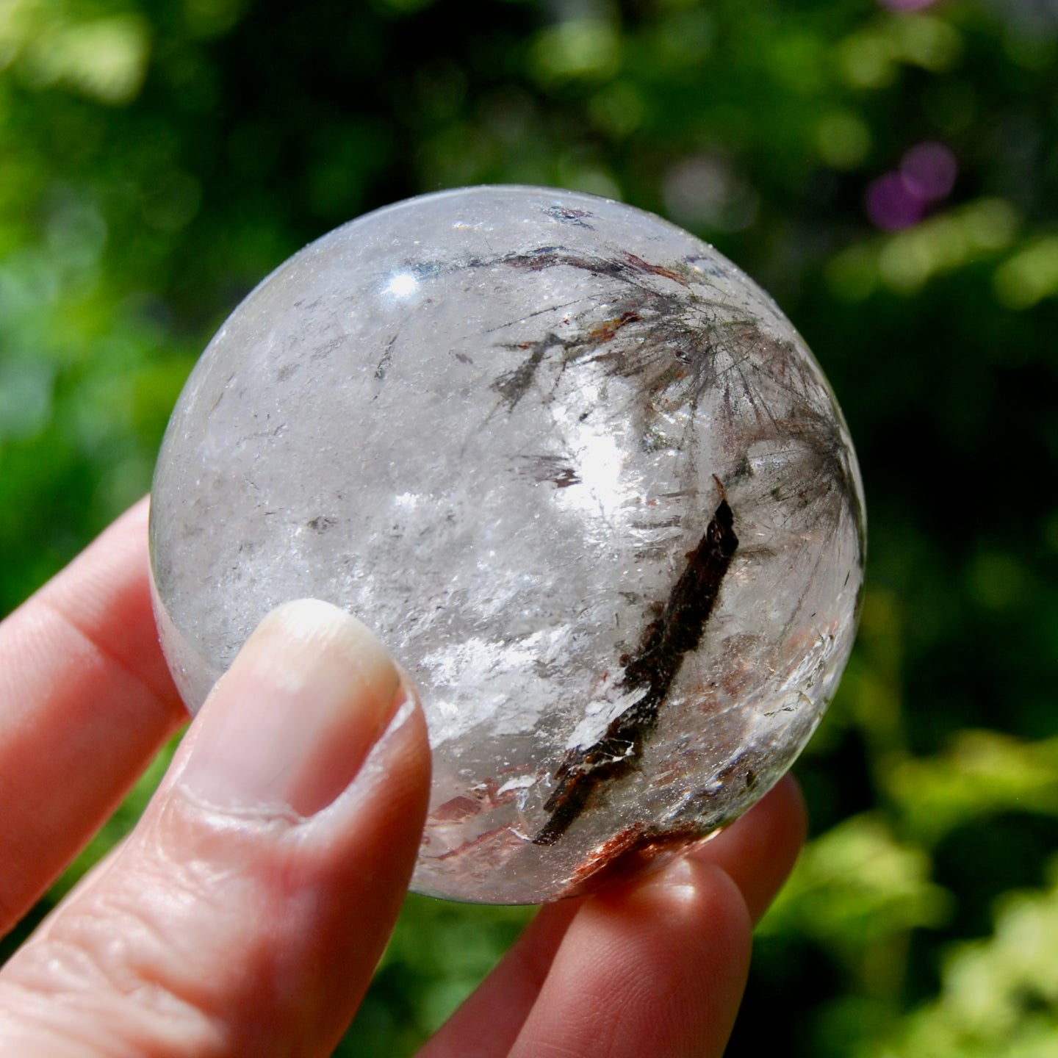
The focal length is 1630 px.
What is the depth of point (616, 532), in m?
0.13
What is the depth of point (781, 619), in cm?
13.3
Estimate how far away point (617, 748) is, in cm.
13.0
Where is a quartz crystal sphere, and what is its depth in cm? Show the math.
Pixel: (527, 519)
Edges: (262, 281), (791, 757)
Apparent size = √((791 - 262)² + (757 - 281)²) = 712 px
True size ≈ 5.7 cm
Depth = focal length · true size / apparent size = 1630 · 5.7 / 712 = 13.0 cm
